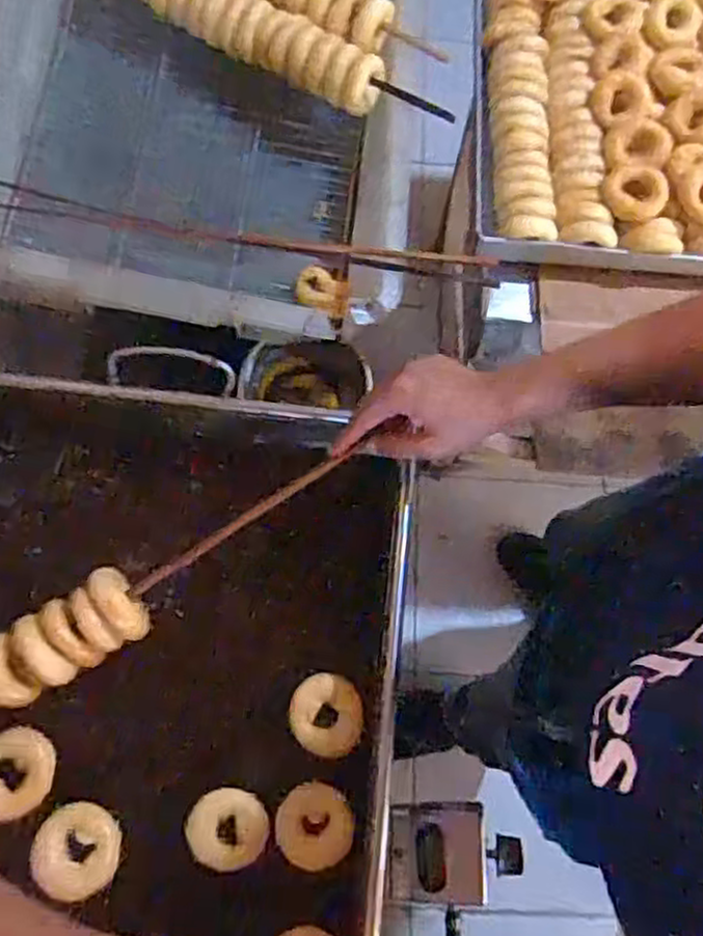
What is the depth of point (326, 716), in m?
0.742
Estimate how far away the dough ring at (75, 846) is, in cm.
70.0
